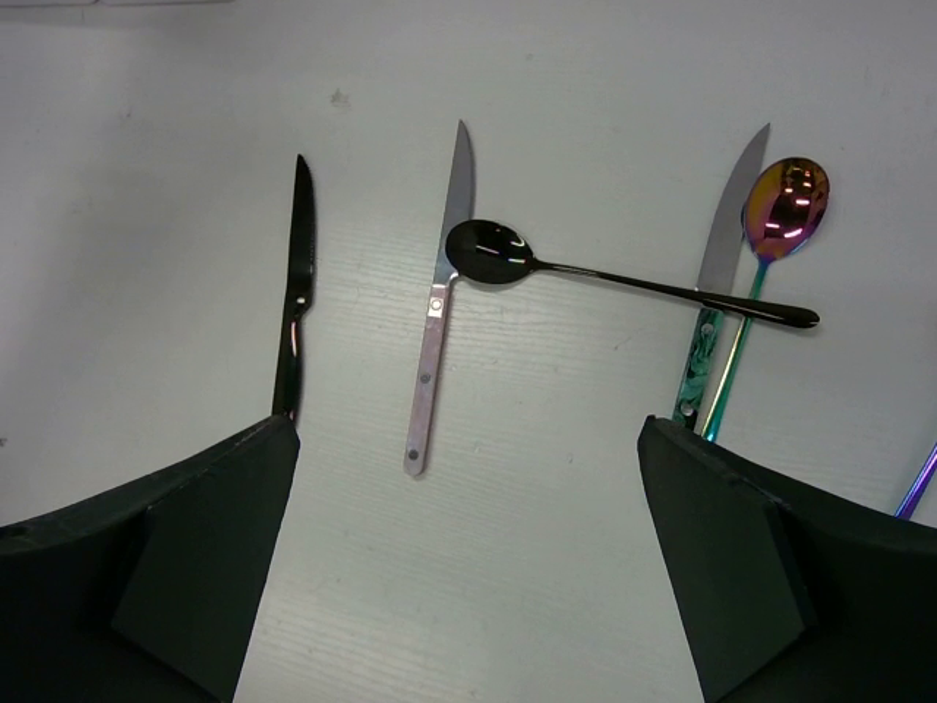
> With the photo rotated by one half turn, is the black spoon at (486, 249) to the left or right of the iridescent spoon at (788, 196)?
right
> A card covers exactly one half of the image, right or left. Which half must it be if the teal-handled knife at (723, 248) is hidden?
right
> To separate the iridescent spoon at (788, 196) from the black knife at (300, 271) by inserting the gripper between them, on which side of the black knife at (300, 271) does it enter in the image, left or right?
right
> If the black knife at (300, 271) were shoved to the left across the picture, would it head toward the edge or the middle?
the edge
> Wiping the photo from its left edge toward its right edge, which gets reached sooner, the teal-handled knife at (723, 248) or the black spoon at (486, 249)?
the black spoon
